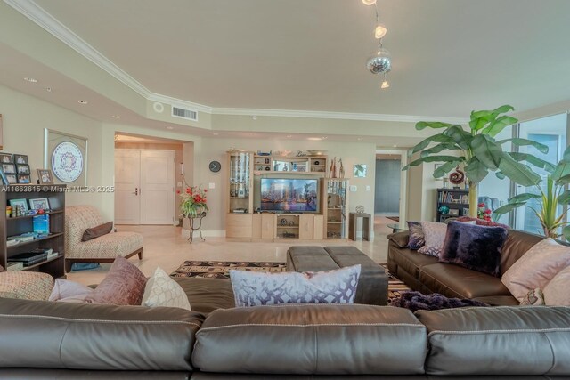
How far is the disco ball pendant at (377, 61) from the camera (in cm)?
234.4
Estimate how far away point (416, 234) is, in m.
3.428
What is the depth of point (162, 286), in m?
1.286
